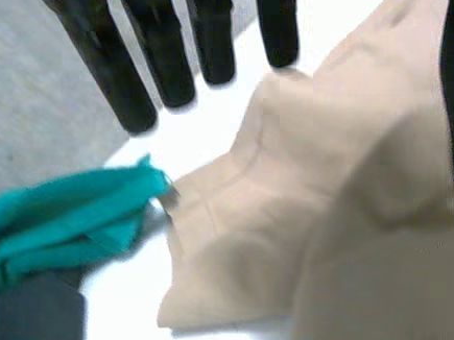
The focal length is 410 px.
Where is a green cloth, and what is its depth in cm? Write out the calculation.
Position in the image: (76, 220)
Endpoints: (35, 188), (64, 268)
Apparent span = √((64 − 35)² + (268 − 188)²) = 85 px
Real span ≈ 7.4 cm
Distance from the camera = focal length × real span / apparent span = 410 × 7.4 / 85 = 35.7 cm
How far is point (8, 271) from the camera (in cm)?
36.3
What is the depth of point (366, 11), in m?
0.436
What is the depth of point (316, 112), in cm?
27.0
